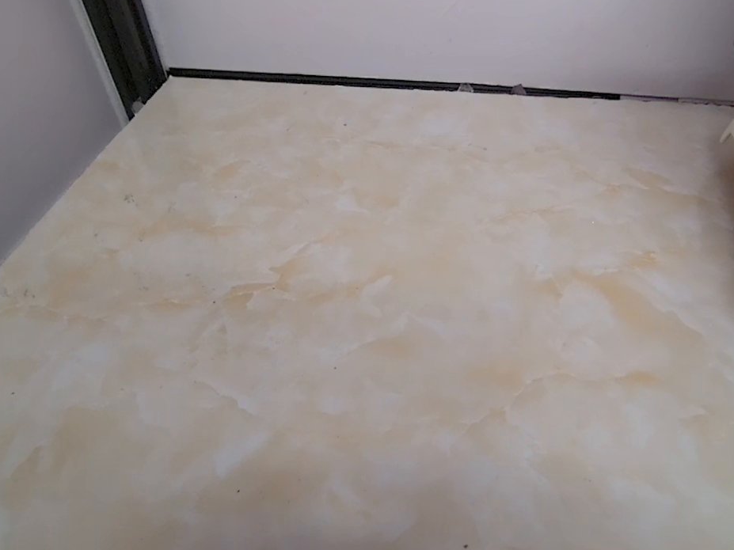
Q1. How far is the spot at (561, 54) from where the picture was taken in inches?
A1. Approximately 16.0 in.

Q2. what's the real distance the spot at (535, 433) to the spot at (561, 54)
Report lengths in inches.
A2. It comes to 12.2 in.

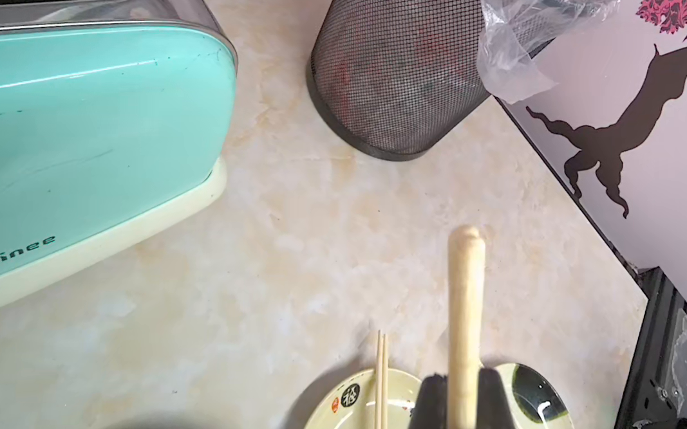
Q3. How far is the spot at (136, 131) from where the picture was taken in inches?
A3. Approximately 10.2 in.

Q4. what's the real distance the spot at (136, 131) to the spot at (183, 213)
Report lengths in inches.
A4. It comes to 4.8 in.

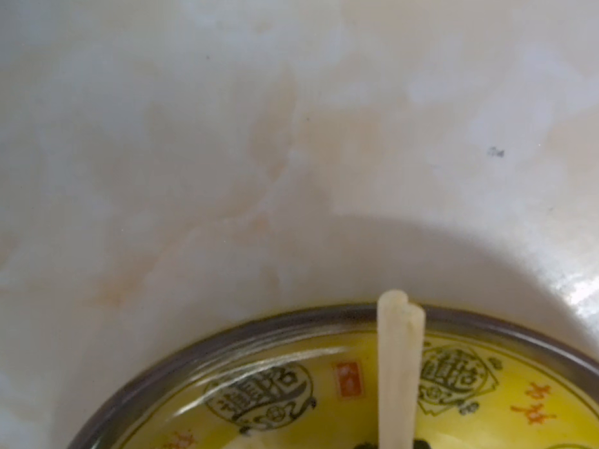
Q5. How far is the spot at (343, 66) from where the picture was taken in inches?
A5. Approximately 3.2 in.

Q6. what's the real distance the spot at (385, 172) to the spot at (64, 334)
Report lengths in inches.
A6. It comes to 3.1 in.

